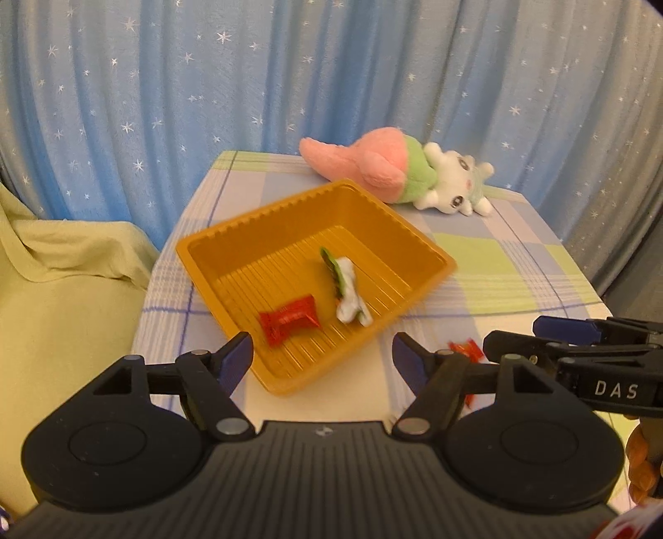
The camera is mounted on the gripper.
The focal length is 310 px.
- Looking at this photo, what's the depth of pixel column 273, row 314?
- 33.1 cm
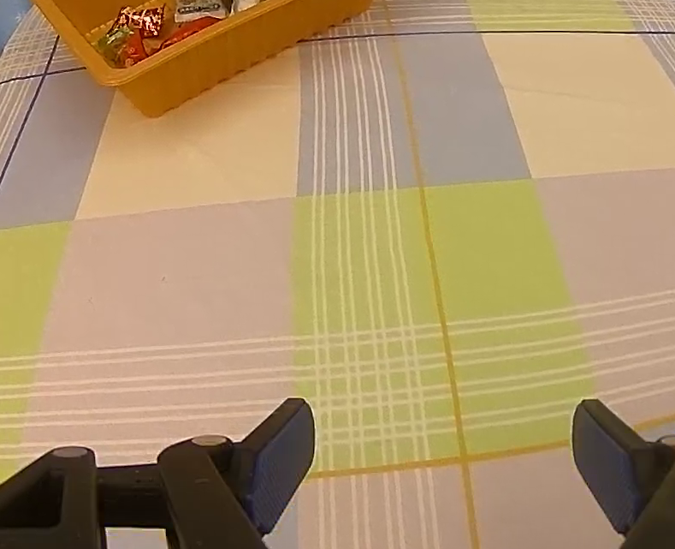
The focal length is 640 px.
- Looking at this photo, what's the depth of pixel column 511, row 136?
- 41.3 cm
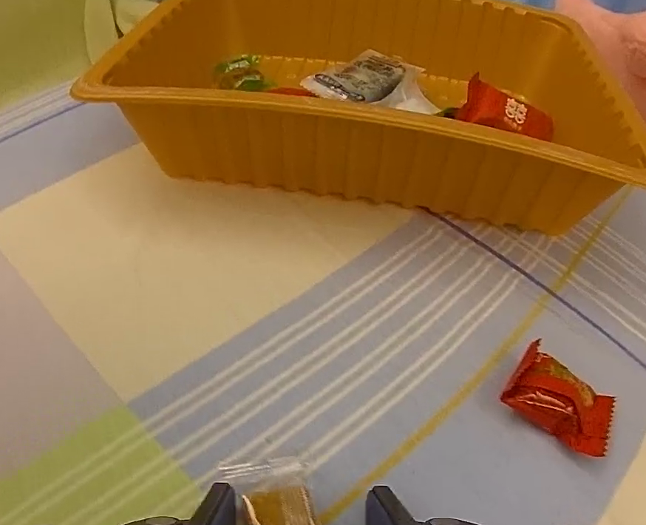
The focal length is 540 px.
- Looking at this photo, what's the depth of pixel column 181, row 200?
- 26.7 cm
